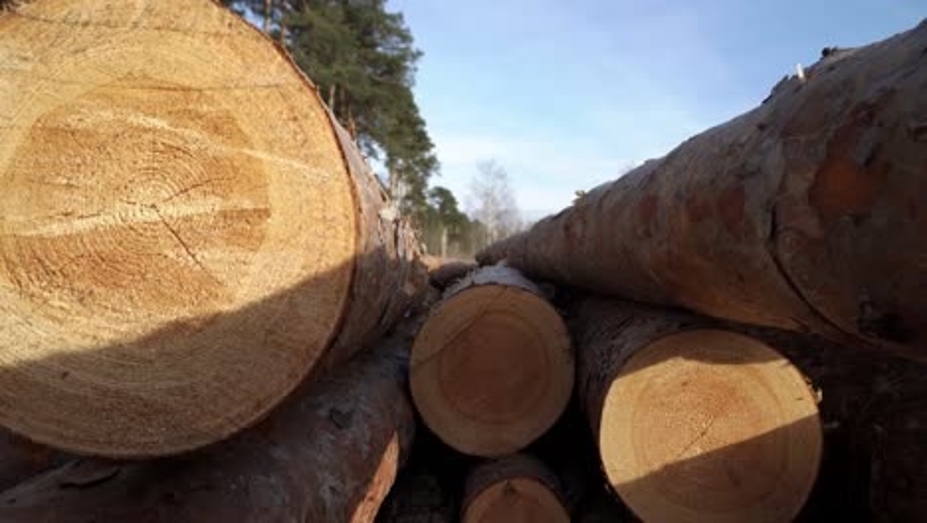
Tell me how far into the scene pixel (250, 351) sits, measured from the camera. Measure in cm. Looks like 61.4cm.
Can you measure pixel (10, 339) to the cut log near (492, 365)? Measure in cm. 52.6cm
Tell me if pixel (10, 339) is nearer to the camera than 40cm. no
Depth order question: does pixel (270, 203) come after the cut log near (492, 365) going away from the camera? no
